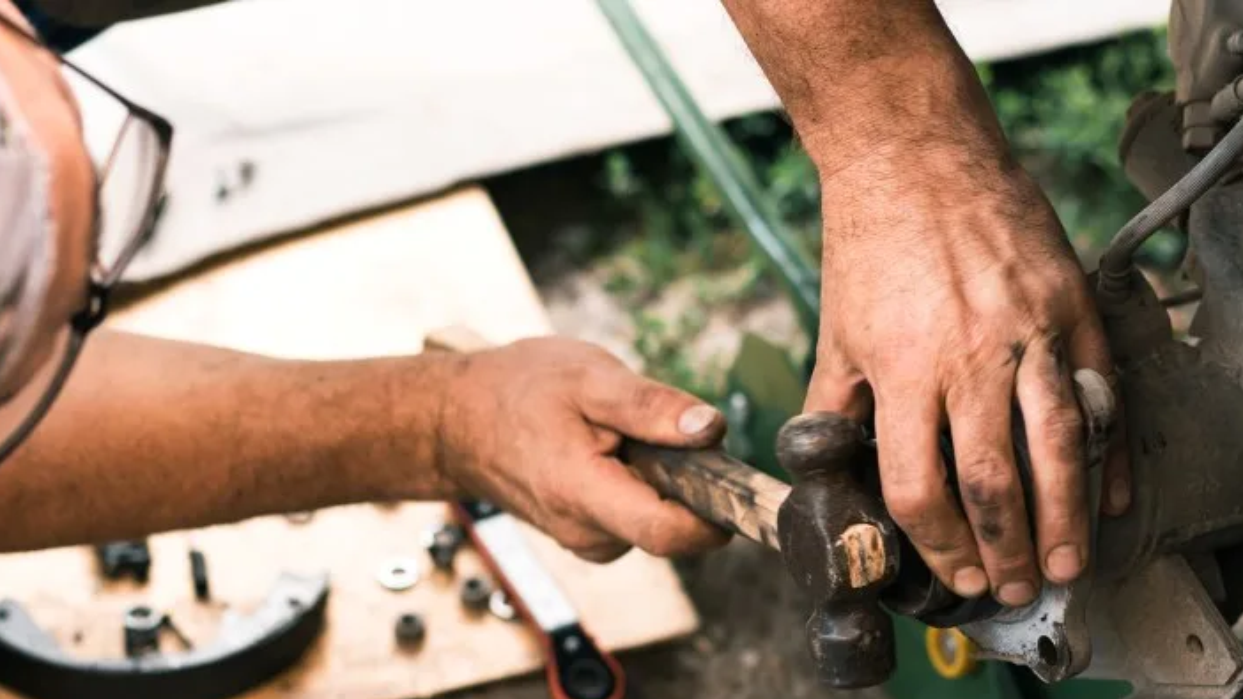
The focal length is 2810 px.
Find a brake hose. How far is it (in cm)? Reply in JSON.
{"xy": [1196, 177], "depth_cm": 117.4}
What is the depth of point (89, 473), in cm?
148.2
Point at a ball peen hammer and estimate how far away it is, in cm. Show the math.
Position in the image: (790, 524)
Edge pixels: (443, 328), (893, 629)
Span in the image = √((893 - 443)² + (629 - 328)²) = 541 px
True span ≈ 22.2 cm
Depth = focal length · true span / span in the image = 2810 · 22.2 / 541 = 115.3 cm
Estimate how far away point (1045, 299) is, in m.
1.157
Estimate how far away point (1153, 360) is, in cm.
120.8
